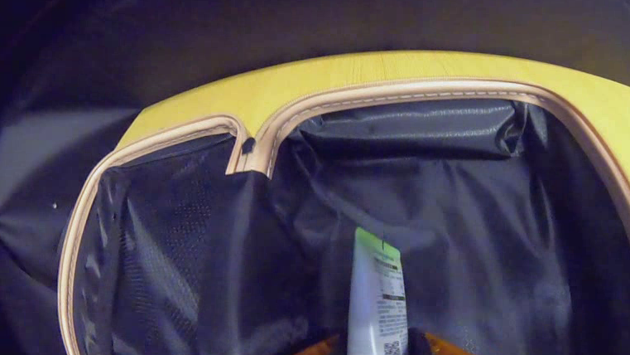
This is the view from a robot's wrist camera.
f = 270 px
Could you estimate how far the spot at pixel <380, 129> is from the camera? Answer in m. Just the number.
0.193
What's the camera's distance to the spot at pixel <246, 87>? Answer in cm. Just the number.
34.2
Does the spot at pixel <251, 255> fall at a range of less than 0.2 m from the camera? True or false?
true
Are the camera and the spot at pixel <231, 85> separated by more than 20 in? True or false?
false
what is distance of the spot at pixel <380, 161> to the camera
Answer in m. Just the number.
0.214
